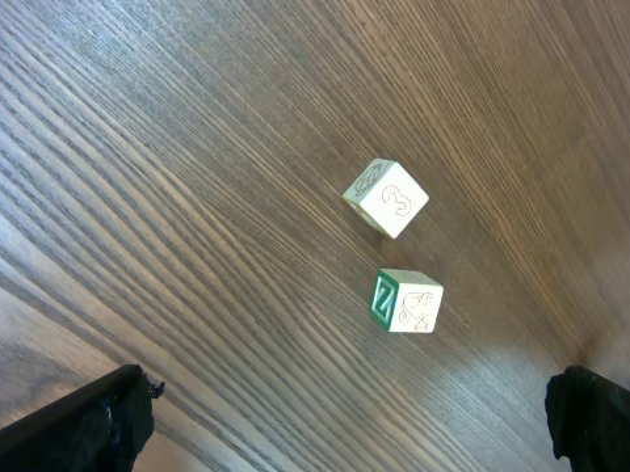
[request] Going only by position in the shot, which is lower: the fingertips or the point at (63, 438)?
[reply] the point at (63, 438)
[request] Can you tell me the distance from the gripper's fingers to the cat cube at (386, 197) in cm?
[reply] 14
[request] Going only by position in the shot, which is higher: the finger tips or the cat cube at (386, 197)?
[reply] the cat cube at (386, 197)
